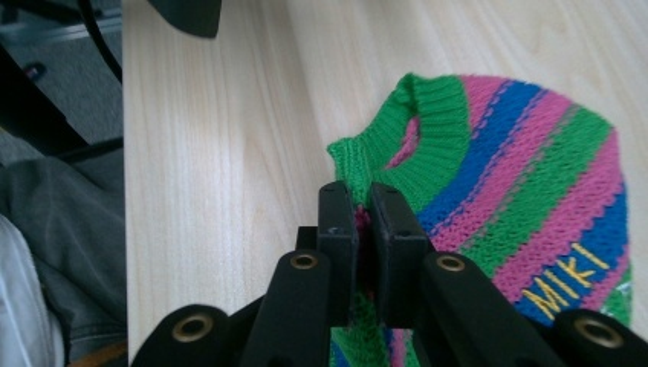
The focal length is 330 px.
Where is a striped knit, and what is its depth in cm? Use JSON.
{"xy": [495, 155], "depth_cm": 13.2}
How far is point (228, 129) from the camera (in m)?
0.182
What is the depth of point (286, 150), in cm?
17.5
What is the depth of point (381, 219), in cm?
8.3
